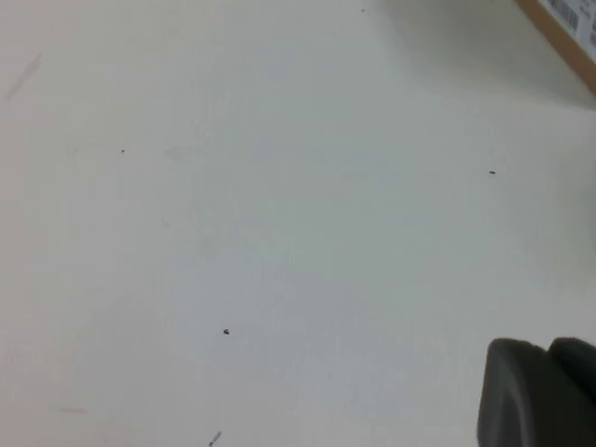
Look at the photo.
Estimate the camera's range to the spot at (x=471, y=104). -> Roughly 410 mm from the viewpoint.
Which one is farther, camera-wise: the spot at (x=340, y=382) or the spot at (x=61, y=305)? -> the spot at (x=61, y=305)
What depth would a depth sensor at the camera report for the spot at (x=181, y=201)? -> It's about 357 mm away.
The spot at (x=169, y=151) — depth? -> Estimated at 394 mm.
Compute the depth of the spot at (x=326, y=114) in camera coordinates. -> Maybe 414 mm.
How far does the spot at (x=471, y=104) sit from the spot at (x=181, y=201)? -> That's roughly 180 mm.
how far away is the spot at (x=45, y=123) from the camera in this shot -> 428 mm.
